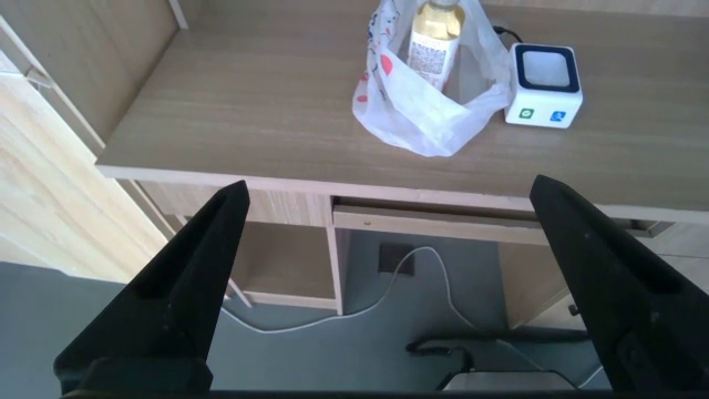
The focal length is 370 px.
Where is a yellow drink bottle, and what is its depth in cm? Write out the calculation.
Pixel: (432, 39)
Edge pixels: (410, 38), (456, 47)
Apparent size = √((456 - 410)² + (47 - 38)²) = 47 px
Actual size ≈ 5.9 cm
Distance from the camera = focal length × actual size / apparent size = 370 × 5.9 / 47 = 46.4 cm
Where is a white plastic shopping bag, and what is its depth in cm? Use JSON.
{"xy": [427, 111], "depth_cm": 44.1}
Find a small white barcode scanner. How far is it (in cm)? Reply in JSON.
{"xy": [545, 83], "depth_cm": 49.9}
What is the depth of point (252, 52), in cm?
62.3
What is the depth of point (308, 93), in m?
0.565
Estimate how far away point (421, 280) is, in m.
1.130
